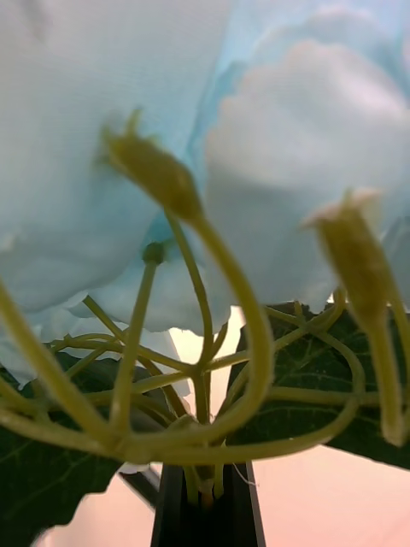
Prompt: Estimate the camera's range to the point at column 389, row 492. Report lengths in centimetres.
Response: approx. 28.1 centimetres

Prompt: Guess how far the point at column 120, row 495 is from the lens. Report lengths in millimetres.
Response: approx. 414 millimetres

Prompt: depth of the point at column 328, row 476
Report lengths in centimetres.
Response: approx. 31.1 centimetres

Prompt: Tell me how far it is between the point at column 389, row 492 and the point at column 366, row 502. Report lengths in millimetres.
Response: approx. 21 millimetres

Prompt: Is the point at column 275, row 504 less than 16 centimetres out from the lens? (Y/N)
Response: N

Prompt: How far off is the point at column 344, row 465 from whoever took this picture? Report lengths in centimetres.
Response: approx. 30.9 centimetres

